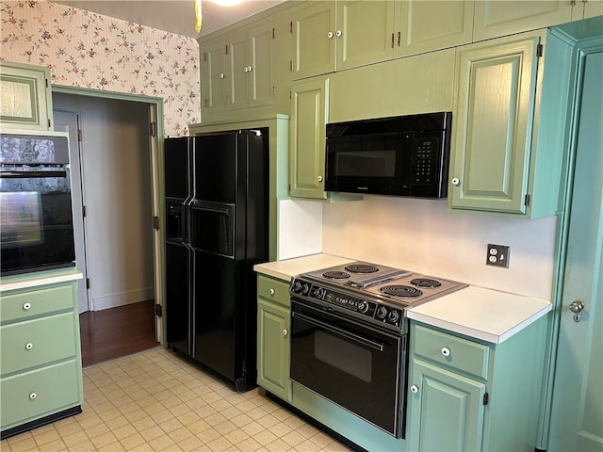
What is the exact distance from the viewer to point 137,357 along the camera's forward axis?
11.5ft

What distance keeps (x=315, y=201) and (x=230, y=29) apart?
64.0 inches

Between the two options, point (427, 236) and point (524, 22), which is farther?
point (427, 236)

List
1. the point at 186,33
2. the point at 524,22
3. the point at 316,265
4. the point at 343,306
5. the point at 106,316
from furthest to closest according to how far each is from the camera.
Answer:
the point at 106,316
the point at 186,33
the point at 316,265
the point at 343,306
the point at 524,22

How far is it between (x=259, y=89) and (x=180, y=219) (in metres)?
1.17

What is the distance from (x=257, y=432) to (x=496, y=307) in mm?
1550

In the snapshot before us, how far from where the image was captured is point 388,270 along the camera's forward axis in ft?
8.50

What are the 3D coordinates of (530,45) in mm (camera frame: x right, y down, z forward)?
(938, -738, 1703)

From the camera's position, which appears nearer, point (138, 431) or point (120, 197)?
point (138, 431)

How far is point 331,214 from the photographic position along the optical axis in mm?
3055

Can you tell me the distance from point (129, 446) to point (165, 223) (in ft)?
5.63

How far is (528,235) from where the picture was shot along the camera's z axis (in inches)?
82.7

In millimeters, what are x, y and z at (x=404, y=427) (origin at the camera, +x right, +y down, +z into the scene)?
(496, 971, 2002)

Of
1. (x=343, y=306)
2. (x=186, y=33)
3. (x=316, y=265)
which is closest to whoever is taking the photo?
(x=343, y=306)

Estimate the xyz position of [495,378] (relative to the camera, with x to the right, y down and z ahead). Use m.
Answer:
(0.79, 0.62, 1.70)

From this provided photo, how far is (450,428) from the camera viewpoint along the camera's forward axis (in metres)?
1.83

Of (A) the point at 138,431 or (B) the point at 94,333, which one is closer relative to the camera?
(A) the point at 138,431

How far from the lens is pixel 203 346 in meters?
3.14

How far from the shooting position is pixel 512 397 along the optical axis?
1.88m

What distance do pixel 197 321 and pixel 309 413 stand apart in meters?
1.13

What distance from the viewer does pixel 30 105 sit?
248cm

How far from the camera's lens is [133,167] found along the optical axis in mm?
4781

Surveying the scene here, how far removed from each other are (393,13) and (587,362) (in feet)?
6.63
